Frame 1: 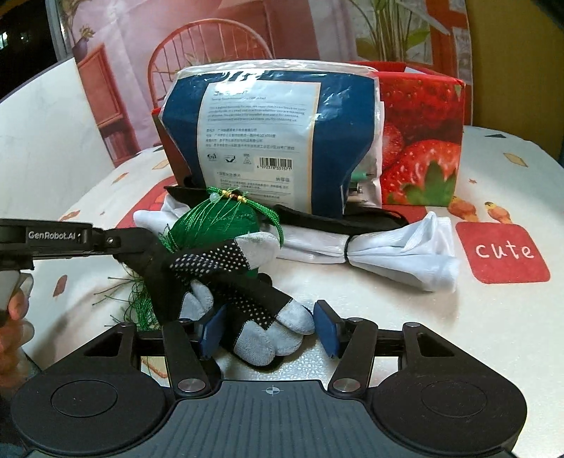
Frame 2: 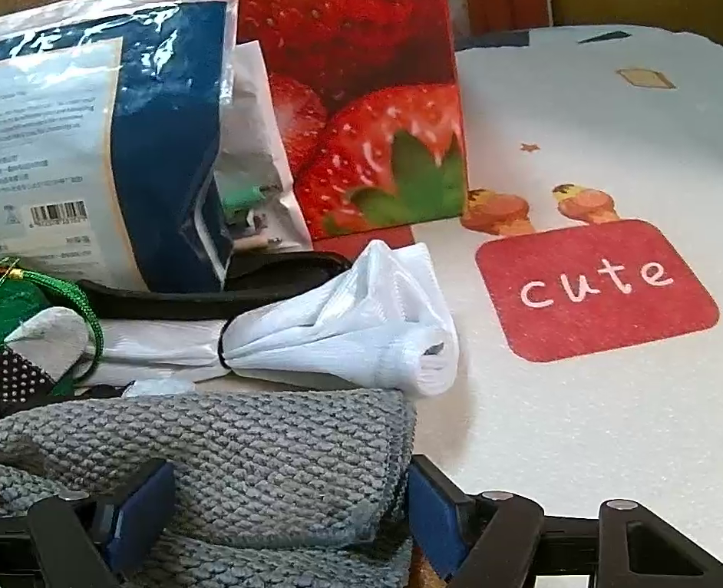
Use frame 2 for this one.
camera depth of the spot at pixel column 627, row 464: 16.6 cm
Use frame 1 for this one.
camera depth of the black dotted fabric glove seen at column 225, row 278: 14.9 cm
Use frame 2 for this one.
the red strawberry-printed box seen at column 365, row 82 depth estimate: 24.0 cm
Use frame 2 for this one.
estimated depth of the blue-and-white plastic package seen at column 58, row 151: 18.8 cm
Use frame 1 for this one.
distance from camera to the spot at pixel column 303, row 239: 20.5 cm
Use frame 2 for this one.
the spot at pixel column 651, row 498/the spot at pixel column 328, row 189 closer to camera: the spot at pixel column 651, row 498
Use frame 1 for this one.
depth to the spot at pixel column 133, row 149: 84.9 cm
